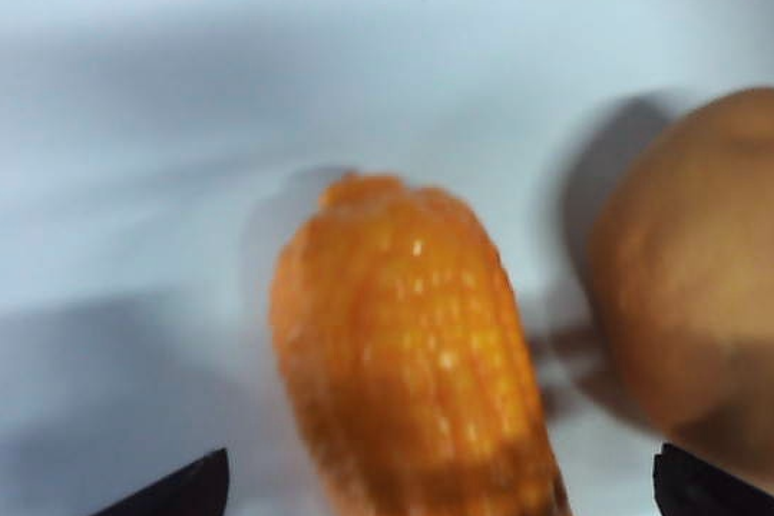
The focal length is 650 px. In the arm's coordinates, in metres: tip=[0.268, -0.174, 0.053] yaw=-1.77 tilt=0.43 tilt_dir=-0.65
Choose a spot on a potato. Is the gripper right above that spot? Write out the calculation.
Potato: at (740, 250)
Where the gripper would land: (443, 469)
Offset right in the image ≈ 0.053 m
Offset up in the image ≈ 0.042 m
Image right, in the arm's axes = (cos(yaw), sin(yaw)) = (cos(-1.77), sin(-1.77)) = (-0.198, -0.980)
Image up, in the arm's axes = (-sin(yaw), cos(yaw)) = (0.980, -0.198)
Move = offset right × image right + offset up × image up = 0.053 × (-0.198, -0.980) + 0.042 × (0.980, -0.198) = (0.031, -0.060) m
New position = tip + move = (0.268, -0.174) + (0.031, -0.060) = (0.299, -0.234) m
Length of the move = √(0.031² + (-0.060)²) = 0.068 m
Lined up (within 0.02 m)? 0.068 ≥ 0.02, so no
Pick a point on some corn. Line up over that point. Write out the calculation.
Corn: at (399, 343)
Where the gripper would land: (443, 469)
Offset right in the image ≈ -0.012 m
Offset up in the image ≈ 0.025 m
Image right, in the arm's axes = (cos(yaw), sin(yaw)) = (cos(-1.77), sin(-1.77)) = (-0.198, -0.980)
Image up, in the arm's axes = (-sin(yaw), cos(yaw)) = (0.980, -0.198)
Move = offset right × image right + offset up × image up = -0.012 × (-0.198, -0.980) + 0.025 × (0.980, -0.198) = (0.027, 0.007) m
New position = tip + move = (0.268, -0.174) + (0.027, 0.007) = (0.295, -0.167) m
Length of the move = √(0.027² + 0.007²) = 0.028 m
Lined up to begin with (within 0.02 m)? 0.028 ≥ 0.02, so no
